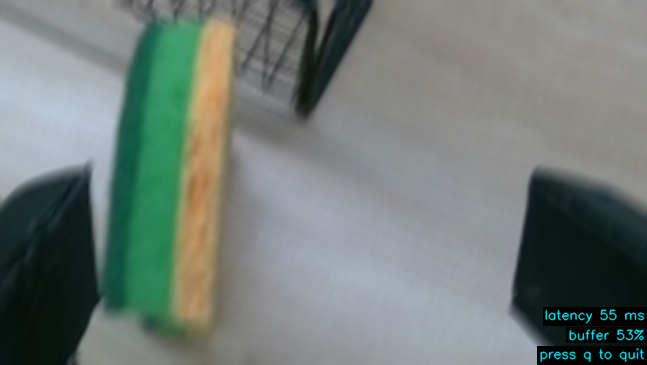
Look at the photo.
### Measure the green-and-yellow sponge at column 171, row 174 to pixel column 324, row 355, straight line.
About 12 cm, straight-line.

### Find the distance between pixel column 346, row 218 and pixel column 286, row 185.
It comes to 3 cm.

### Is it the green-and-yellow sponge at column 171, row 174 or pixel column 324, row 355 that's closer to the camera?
Pretty sure it's the green-and-yellow sponge at column 171, row 174.

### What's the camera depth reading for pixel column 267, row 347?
It's about 22 cm away.

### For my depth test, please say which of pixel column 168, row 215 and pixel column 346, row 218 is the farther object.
Pixel column 346, row 218, it's more distant.

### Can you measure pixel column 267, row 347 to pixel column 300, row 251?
It's about 4 cm.

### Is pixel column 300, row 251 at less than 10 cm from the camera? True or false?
false

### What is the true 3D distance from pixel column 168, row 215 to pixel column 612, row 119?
roughly 20 cm

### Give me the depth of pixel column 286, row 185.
About 24 cm.

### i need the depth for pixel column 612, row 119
26 cm from the camera.

